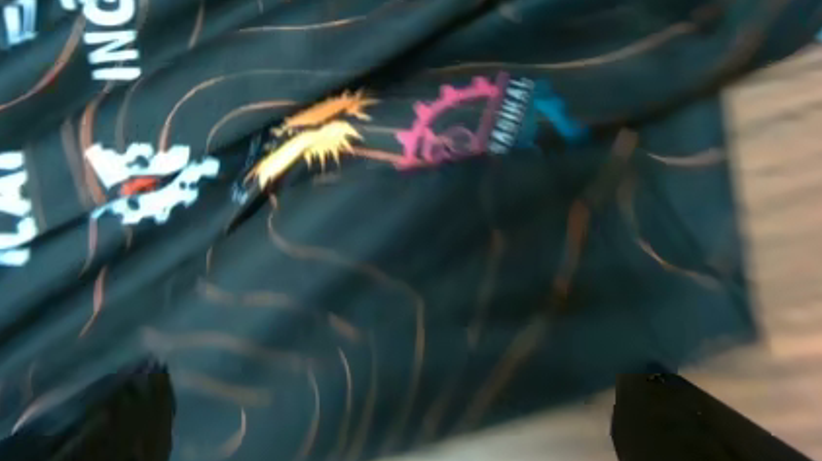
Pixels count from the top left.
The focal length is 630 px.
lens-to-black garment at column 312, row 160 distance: 17.5 cm
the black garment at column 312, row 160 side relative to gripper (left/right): left
